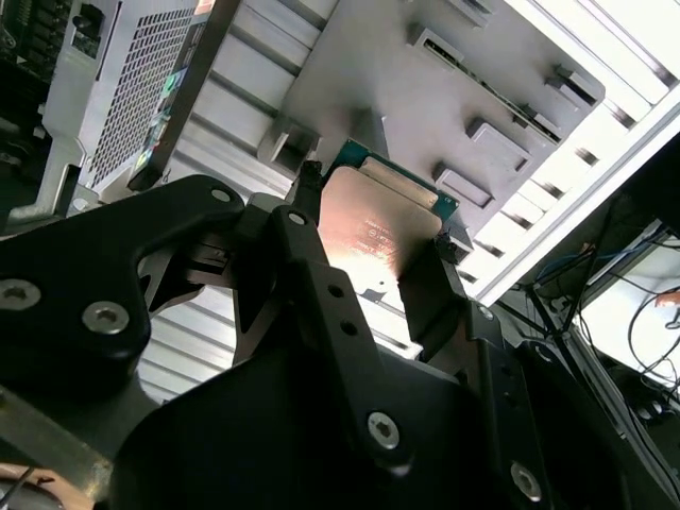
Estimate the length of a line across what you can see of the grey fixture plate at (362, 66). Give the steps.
Actual span ≈ 21.4 cm
Edge pixels: (324, 31), (547, 155)
Span in the image = √((547 − 324)² + (155 − 31)²) = 255 px
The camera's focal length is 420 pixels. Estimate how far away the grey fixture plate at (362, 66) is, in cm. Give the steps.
Depth = focal length × actual span ÷ span in the image = 420 × 21.4 ÷ 255 = 35.2 cm
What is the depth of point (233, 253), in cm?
10.4
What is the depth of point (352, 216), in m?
0.144
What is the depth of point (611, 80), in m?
0.337
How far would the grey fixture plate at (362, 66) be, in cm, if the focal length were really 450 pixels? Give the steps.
Depth = focal length × actual span ÷ span in the image = 450 × 21.4 ÷ 255 = 37.8 cm
